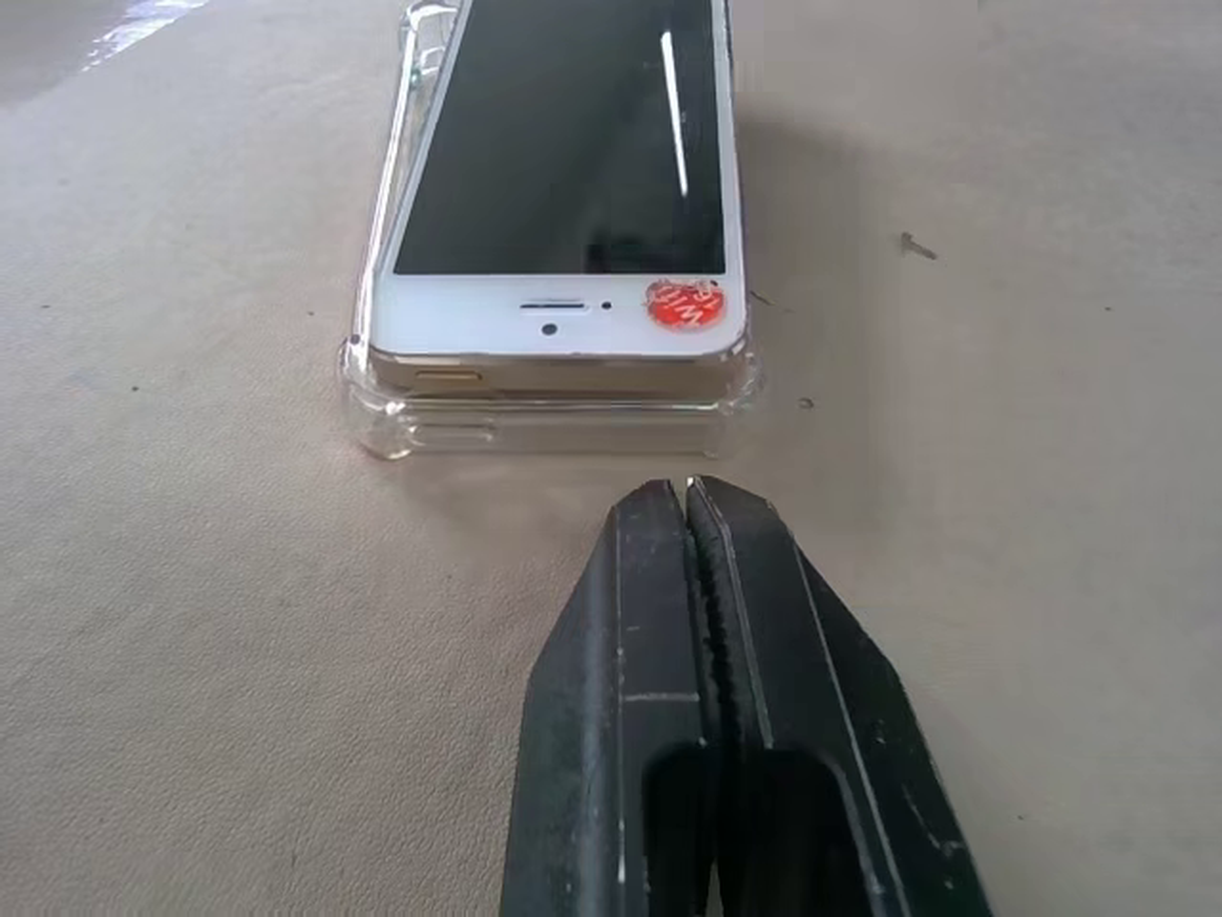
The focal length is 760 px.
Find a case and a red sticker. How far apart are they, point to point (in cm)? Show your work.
Case: pixel (396, 421), depth ~ 10.7 cm
Red sticker: pixel (684, 306), depth ~ 10.7 cm
Difference in the image plane ~ 4.4 cm
Depth difference = 10.7 - 10.7 = 0.0 cm
Distance = sqrt(difference in the image plane**2 + depth difference**2) = sqrt(4.4**2 + 0.0**2) = 4.4 cm
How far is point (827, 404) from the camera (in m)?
0.114
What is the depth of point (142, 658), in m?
0.086
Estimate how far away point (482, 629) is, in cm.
9.5
